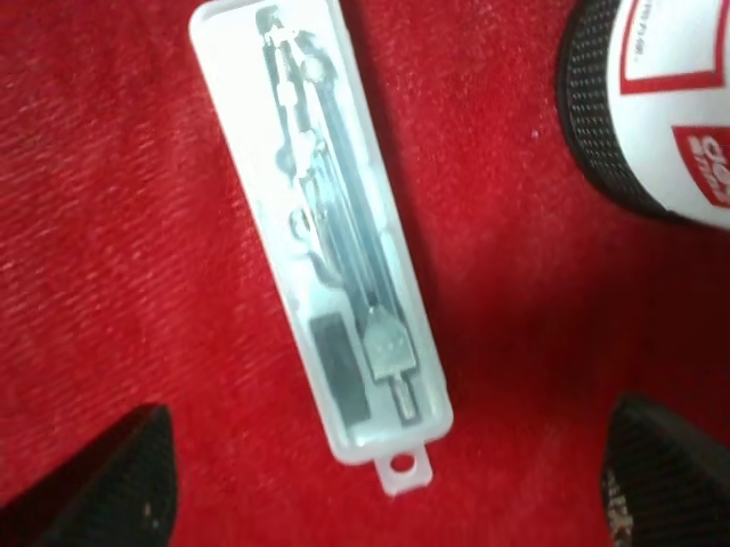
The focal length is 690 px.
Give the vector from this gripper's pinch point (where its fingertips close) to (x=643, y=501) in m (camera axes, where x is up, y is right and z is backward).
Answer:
(-0.005, 0.039, 0.015)

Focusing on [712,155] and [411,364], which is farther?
[411,364]

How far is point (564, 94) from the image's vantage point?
0.581 ft

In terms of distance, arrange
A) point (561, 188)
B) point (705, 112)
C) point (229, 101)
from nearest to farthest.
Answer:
point (705, 112), point (229, 101), point (561, 188)

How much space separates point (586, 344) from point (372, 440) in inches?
2.68

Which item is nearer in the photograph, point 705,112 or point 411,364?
point 705,112

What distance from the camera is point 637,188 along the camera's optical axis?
0.17m

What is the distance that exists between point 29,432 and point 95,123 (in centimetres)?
8.7

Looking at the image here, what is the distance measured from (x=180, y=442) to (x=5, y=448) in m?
0.05

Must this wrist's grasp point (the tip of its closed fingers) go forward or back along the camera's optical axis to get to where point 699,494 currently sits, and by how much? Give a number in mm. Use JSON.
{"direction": "back", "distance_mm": 31}

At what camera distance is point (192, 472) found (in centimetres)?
19.9

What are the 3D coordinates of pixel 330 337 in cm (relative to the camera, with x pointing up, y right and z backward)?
(-1.6, -1.1, -18.1)

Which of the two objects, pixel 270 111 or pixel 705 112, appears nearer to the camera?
pixel 705 112

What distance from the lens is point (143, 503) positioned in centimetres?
10.7

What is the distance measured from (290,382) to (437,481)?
0.05m

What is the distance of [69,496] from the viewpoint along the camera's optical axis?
0.296ft

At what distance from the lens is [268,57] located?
16.6 cm

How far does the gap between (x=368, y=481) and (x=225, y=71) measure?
0.12 metres

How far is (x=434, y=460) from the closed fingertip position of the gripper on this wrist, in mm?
87

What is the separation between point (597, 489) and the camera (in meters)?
0.21

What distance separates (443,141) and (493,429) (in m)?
0.09

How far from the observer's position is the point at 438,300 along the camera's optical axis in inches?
7.61

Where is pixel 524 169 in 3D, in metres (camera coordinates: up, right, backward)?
(0.029, 0.041, -0.186)

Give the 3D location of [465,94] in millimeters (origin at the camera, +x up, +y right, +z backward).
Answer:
(48, 25, -180)

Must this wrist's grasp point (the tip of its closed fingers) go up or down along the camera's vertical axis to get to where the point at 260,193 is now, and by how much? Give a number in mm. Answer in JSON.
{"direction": "up", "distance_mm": 51}

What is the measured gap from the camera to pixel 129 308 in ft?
0.61

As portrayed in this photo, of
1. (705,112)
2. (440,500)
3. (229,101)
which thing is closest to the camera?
(705,112)
